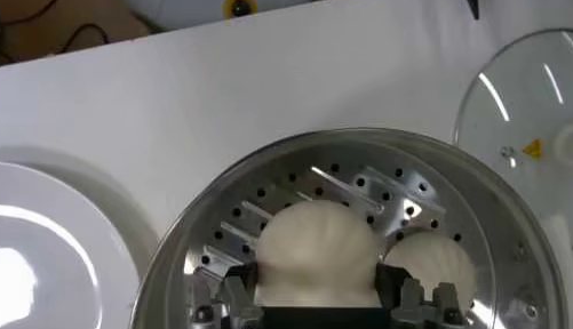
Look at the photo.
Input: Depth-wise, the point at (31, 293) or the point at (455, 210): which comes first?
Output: the point at (455, 210)
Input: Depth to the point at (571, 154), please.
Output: approx. 460 mm
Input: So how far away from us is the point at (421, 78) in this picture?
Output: approx. 472 mm
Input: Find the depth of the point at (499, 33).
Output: approx. 482 mm
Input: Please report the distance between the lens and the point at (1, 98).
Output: approx. 422 mm
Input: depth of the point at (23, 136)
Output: approx. 425 mm
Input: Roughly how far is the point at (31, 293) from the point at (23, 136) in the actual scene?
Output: approx. 175 mm
